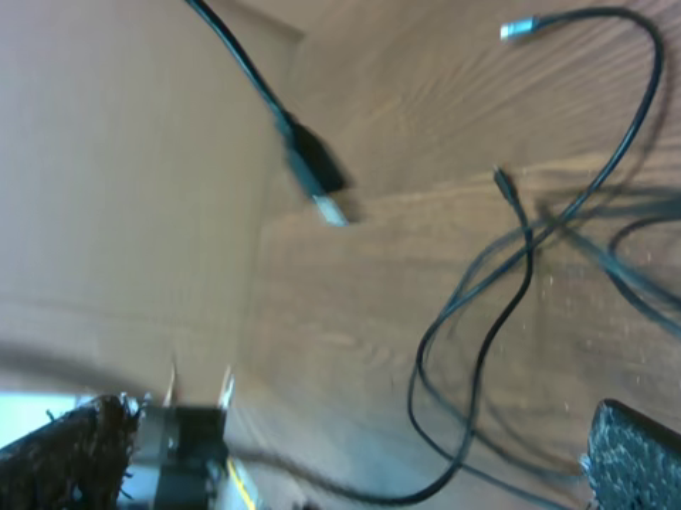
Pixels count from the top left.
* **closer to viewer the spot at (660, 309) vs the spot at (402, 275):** the spot at (660, 309)
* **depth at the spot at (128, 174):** 84.3 centimeters
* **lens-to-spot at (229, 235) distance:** 92.2 centimeters
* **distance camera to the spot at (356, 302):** 53.0 centimeters
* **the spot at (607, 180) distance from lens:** 27.5 centimeters
